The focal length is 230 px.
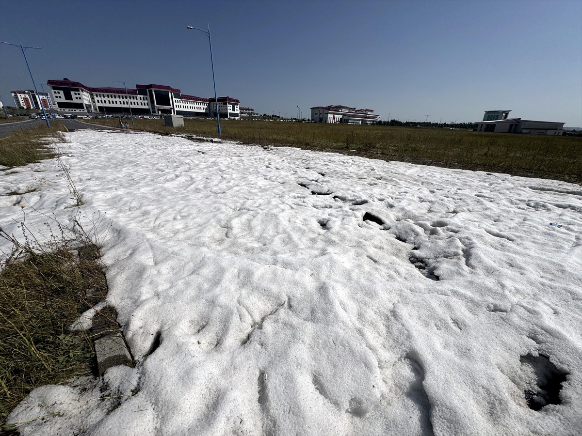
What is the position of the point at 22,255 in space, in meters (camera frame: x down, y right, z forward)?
(0.45, -3.23, 2.81)

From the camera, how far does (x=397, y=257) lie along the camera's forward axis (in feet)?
9.77

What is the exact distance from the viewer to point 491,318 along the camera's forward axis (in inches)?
78.8

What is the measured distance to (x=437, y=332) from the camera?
1.89 metres

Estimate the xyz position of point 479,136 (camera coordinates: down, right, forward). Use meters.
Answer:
(-8.65, 20.11, 24.91)

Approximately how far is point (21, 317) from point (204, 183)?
4.46 metres

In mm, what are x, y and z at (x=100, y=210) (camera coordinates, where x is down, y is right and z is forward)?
(-121, -3284, 4035)

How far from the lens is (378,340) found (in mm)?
1841

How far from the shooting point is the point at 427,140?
16.6 metres

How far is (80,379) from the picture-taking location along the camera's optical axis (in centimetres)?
158

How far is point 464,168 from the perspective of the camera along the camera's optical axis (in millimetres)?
8594

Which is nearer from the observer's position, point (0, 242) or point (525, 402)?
point (525, 402)

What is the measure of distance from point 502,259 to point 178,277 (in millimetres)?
3731

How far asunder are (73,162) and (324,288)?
32.9ft

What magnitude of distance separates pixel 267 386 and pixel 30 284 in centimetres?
245

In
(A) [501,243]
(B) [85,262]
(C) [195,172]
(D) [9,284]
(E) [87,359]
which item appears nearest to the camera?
(E) [87,359]

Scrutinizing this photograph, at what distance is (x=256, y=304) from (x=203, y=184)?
4.35 m

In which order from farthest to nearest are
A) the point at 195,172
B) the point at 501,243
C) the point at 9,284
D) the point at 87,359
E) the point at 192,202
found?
1. the point at 195,172
2. the point at 192,202
3. the point at 501,243
4. the point at 9,284
5. the point at 87,359

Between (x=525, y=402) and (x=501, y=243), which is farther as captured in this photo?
(x=501, y=243)

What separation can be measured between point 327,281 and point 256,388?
45.9 inches

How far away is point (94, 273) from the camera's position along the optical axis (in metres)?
2.55

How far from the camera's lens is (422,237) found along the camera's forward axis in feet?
11.2

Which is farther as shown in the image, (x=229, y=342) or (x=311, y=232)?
(x=311, y=232)
